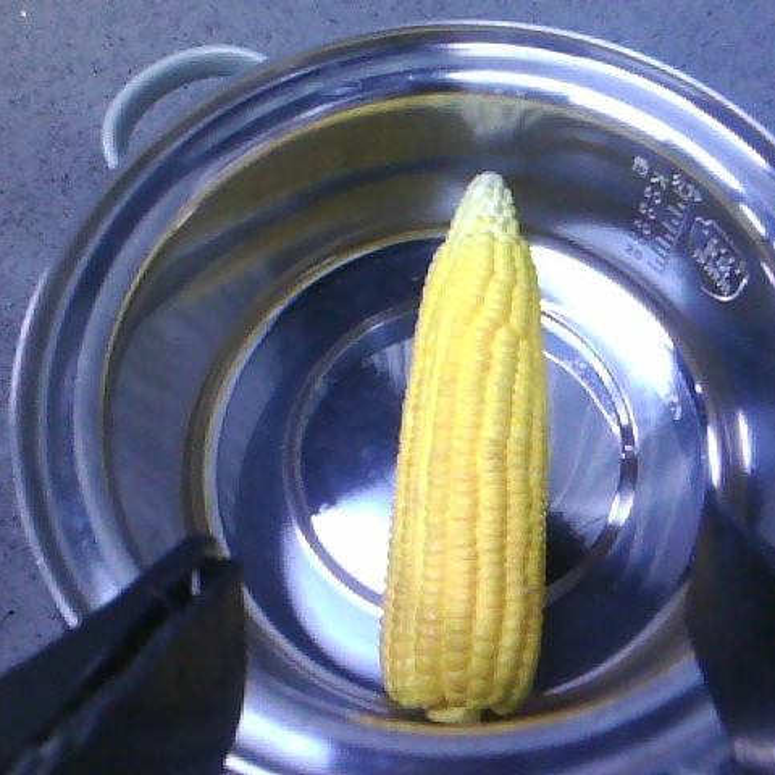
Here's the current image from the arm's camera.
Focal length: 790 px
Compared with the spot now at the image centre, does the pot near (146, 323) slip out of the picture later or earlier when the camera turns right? Earlier.
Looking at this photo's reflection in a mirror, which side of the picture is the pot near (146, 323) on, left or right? Right.
